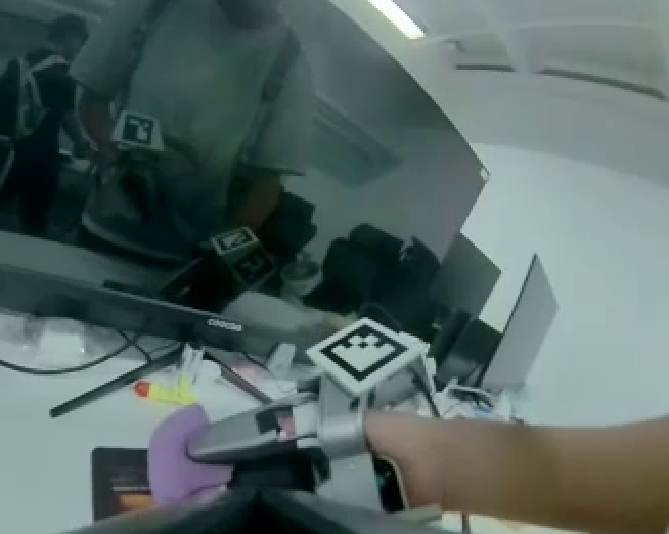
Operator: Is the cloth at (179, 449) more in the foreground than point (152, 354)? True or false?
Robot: True.
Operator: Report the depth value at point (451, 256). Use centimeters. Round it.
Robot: 101 centimeters.
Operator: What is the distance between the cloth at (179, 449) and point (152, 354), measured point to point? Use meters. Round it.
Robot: 0.22 meters.
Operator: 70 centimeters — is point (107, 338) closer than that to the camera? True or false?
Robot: True.
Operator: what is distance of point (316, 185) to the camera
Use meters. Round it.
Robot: 0.34 meters.
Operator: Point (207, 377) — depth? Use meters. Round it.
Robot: 0.36 meters.
